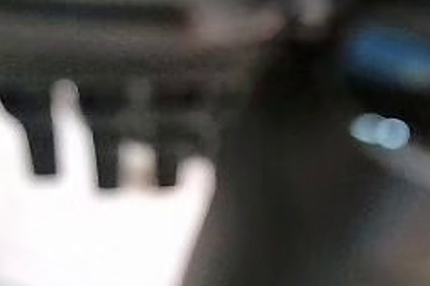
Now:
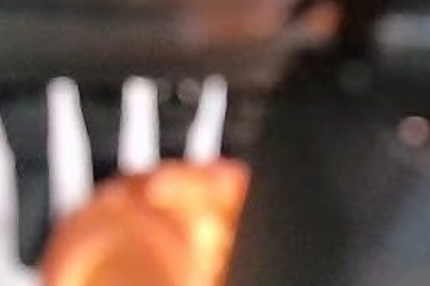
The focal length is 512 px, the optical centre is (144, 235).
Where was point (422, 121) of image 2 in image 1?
on the gripper
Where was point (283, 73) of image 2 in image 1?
on the gripper
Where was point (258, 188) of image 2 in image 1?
on the gripper
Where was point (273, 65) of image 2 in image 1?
on the gripper
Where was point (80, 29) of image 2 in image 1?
on the gripper
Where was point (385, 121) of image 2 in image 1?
on the gripper
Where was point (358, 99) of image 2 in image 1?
on the gripper
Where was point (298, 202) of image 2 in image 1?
on the gripper
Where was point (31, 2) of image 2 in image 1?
on the gripper
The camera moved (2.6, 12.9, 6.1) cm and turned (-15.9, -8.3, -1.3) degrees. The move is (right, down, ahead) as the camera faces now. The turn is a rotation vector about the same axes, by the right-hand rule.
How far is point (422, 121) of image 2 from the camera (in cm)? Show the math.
In image 1: it moves with the camera, so can't triangulate
Estimated depth: about 5.1 cm
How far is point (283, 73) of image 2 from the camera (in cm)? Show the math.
In image 1: it moves with the camera, so can't triangulate
Estimated depth: about 5.9 cm
